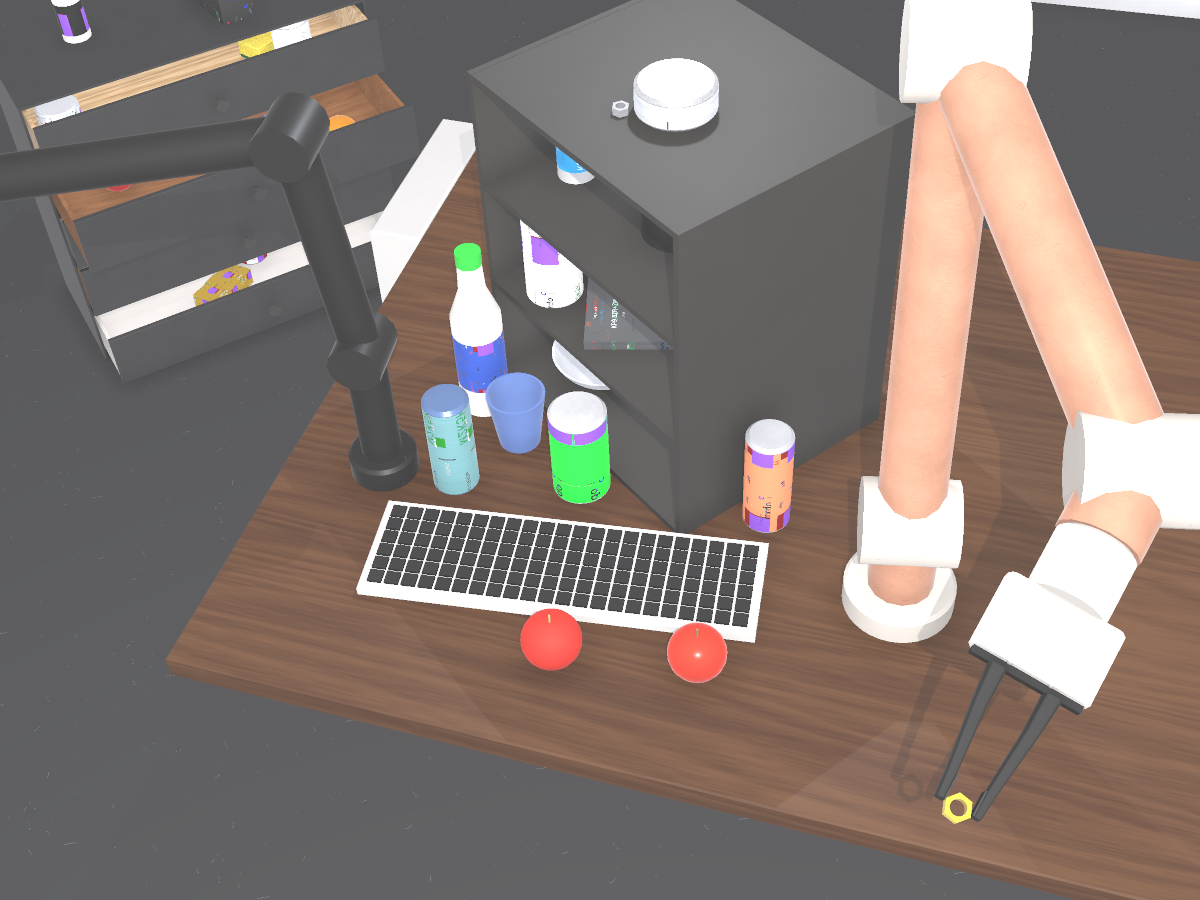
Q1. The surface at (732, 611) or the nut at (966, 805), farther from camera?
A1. The surface at (732, 611)

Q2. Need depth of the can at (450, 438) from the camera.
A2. 1.77 m

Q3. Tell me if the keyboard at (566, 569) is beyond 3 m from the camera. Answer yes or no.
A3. No

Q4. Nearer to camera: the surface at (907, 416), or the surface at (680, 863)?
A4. The surface at (907, 416)

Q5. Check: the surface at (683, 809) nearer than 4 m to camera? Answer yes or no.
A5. Yes

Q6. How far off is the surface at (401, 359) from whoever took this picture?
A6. 2.01 m

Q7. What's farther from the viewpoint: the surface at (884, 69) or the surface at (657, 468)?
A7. The surface at (884, 69)

